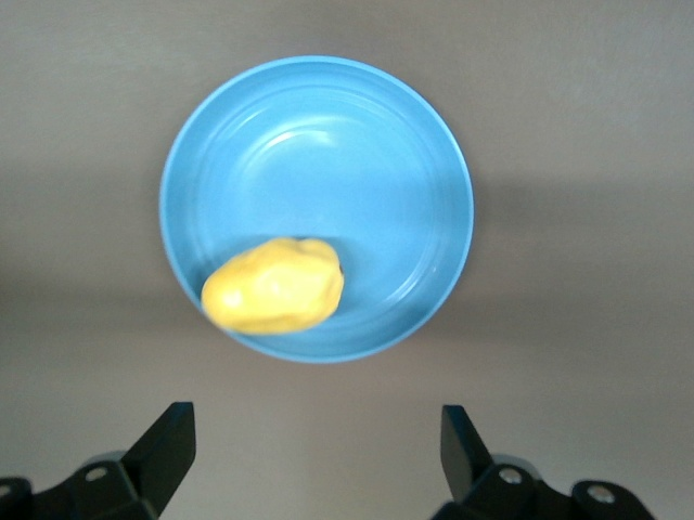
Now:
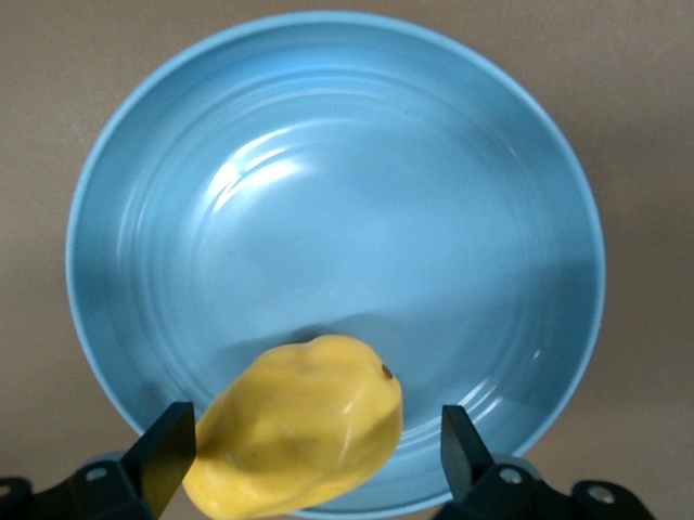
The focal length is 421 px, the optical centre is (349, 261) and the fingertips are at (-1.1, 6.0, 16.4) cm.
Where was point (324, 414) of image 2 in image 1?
[302, 277]
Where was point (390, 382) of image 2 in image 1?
[341, 274]
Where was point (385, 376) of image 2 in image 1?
[339, 271]
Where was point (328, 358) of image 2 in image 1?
[313, 249]
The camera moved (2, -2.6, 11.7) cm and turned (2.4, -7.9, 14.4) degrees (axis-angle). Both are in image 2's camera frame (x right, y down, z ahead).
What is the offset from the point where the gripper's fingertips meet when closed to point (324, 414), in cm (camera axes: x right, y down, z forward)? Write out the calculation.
In image 1: (302, 277)
Lens distortion: small
With the camera's turn undone = (302, 277) rotated by (-2.4, 7.9, -14.4) degrees = (367, 298)
Parallax in y = 298 − 414 = -116 px
Pixels from centre = 298 − 261 = 37 px
Depth = (focal length × move down − pixels from centre × move ahead) ÷ parallax = (421 × (-2.6) − 37 × 11.7) ÷ (-116) = (-1094.6 − 432.9) ÷ (-116) = -1527.5 ÷ (-116) = 13.2 cm
Right of the camera = (x − centre x) × depth ÷ focal length = (324 − 349) × 13.2 ÷ 421 = -0.8 cm
Down from the camera = (y − centre y) × depth ÷ focal length = (414 − 261) × 13.2 ÷ 421 = 4.8 cm
Offset = (right, down, depth) − fingertips = (-0.8, 4.8, 13.2) − (-1.1, 6.0, 16.4) = (0.3, -1.2, -3.2) cm
Would closing now pinch that exact spot? maybe
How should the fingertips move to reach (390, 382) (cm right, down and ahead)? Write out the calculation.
In image 1: (341, 274)
Lens distortion: small
With the camera's turn undone = (341, 274) rotated by (-2.4, 7.9, -14.4) degrees = (404, 286)
Parallax in y = 286 − 382 = -96 px
Pixels from centre = 286 − 261 = 25 px
Depth = (focal length × move down − pixels from centre × move ahead) ÷ parallax = (421 × (-2.6) − 25 × 11.7) ÷ (-96) = (-1094.6 − 292.5) ÷ (-96) = -1387.1 ÷ (-96) = 14.4 cm
Right of the camera = (x − centre x) × depth ÷ focal length = (390 − 349) × 14.4 ÷ 421 = 1.4 cm
Down from the camera = (y − centre y) × depth ÷ focal length = (382 − 261) × 14.4 ÷ 421 = 4.1 cm
Offset = (right, down, depth) − fingertips = (1.4, 4.1, 14.4) − (-1.1, 6.0, 16.4) = (2.5, -1.9, -2.0) cm
Would closing now pinch that exact spot? no
